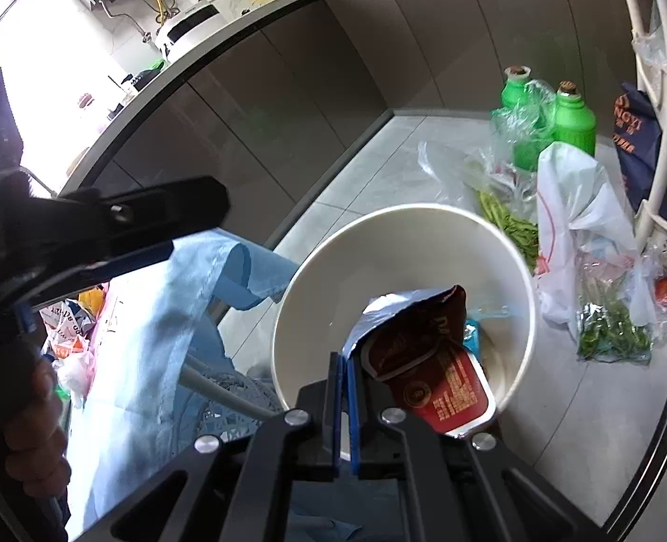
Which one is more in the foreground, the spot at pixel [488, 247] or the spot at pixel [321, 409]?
the spot at pixel [321, 409]
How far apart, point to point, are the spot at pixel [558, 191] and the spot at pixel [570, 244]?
4.4 inches
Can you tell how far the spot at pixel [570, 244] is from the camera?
17.4 inches
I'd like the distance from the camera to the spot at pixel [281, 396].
7.5 inches
